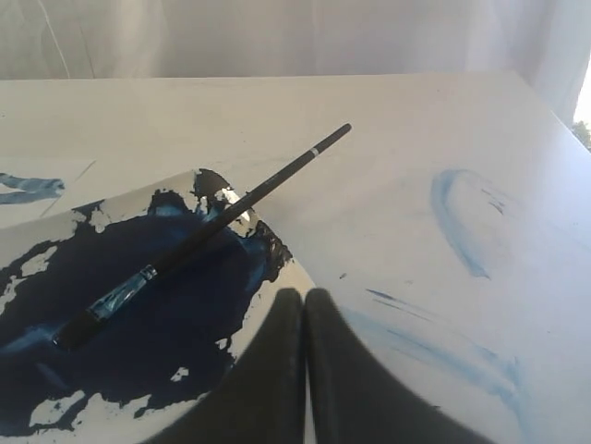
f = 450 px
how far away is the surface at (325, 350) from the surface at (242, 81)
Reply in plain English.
Around 662 millimeters, point to point.
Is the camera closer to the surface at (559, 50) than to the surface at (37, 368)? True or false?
False.
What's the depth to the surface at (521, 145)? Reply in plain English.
Approximately 500 millimeters.
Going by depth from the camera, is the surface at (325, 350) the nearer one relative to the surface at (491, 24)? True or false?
True.
